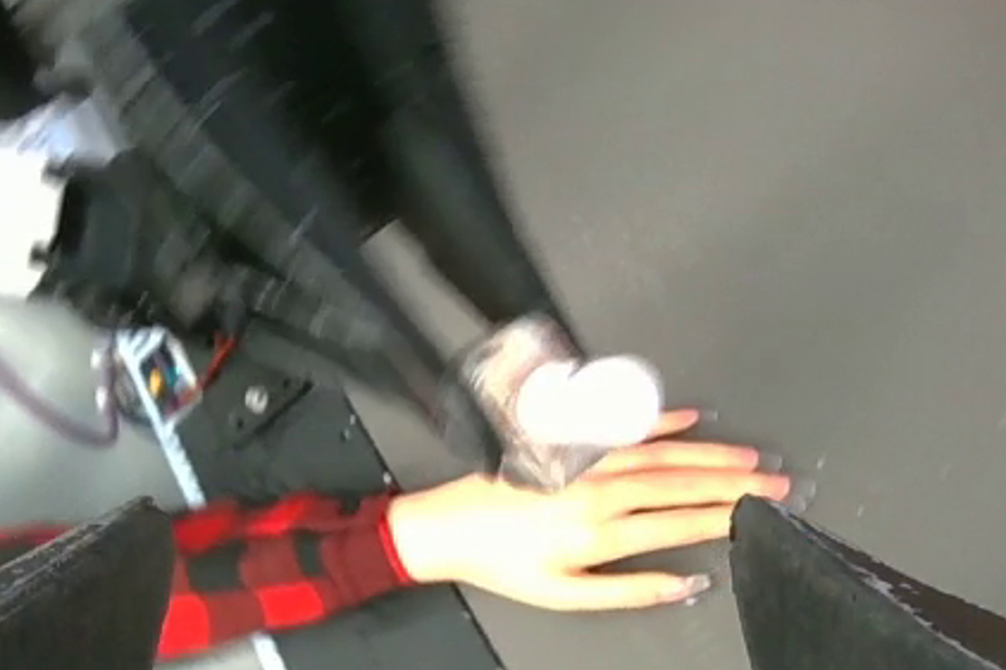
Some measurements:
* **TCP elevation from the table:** 0.335m
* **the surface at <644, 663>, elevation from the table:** 0.000m
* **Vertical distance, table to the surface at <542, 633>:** 0.000m
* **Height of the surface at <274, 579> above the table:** 0.049m
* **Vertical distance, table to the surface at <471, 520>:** 0.037m
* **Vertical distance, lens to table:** 0.470m
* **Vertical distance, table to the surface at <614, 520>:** 0.027m
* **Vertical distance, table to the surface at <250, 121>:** 0.340m
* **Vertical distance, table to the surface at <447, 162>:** 0.307m
